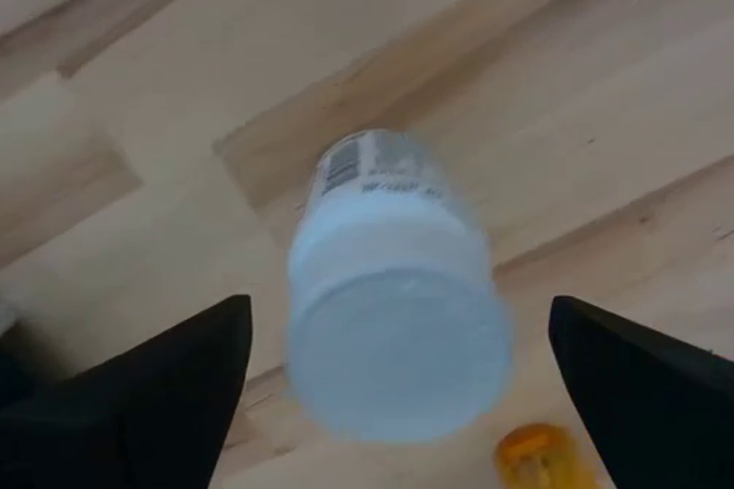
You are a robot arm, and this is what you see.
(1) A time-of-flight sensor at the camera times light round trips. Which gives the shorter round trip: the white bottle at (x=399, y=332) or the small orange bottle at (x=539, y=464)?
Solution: The white bottle.
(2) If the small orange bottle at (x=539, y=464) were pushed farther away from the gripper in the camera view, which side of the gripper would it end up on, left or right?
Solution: Right.
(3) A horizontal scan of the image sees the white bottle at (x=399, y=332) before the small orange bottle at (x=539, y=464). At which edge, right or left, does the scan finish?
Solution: Right.
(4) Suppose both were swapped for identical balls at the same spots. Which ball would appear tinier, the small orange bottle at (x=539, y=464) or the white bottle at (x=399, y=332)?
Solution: The small orange bottle.
